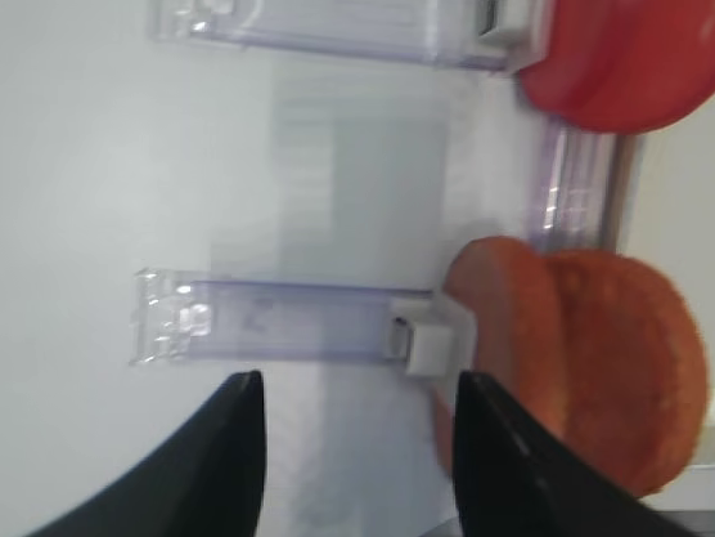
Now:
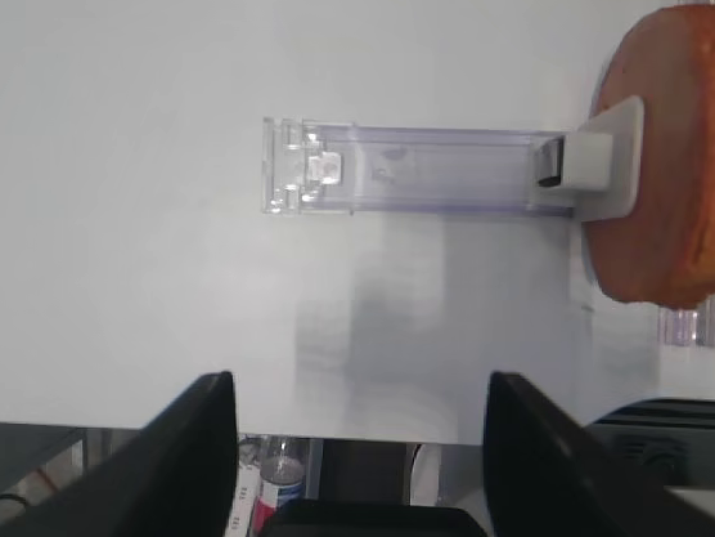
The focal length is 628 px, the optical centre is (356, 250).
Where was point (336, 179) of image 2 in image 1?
[207, 331]
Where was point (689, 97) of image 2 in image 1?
[508, 355]
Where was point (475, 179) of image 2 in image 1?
[338, 330]
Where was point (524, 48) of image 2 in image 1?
[385, 213]
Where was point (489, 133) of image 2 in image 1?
[352, 289]
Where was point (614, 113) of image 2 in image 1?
[455, 310]
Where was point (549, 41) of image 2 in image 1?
[408, 208]
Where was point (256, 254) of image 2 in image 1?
[126, 400]
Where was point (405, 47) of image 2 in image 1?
[276, 207]
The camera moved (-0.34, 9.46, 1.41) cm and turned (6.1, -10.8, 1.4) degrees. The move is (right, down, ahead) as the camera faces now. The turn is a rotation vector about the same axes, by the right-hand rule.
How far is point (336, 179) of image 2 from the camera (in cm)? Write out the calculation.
In image 1: (207, 331)
Lens distortion: small
Corrected for the turn = (207, 331) rotated by (-6.1, 10.8, -1.4) degrees = (329, 399)
Parallax in y = 399 - 179 = 220 px
Pixels from centre = 399 - 250 = 149 px
Depth = (focal length * move down - pixels from centre * move ahead) / parallax = (628 * 9.46 - 149 * 1.41) / 220 = (5940.88 - 210.09) / 220 = 5730.79 / 220 = 26.0 cm
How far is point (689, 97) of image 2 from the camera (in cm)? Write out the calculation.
In image 1: (508, 355)
Lens distortion: small
Corrected for the turn = (508, 355) rotated by (-6.1, 10.8, -1.4) degrees = (650, 430)
Parallax in y = 430 - 97 = 333 px
Pixels from centre = 430 - 250 = 180 px
Depth = (focal length * move down - pixels from centre * move ahead) / parallax = (628 * 9.46 - 180 * 1.41) / 333 = (5940.88 - 253.8) / 333 = 5687.08 / 333 = 17.1 cm
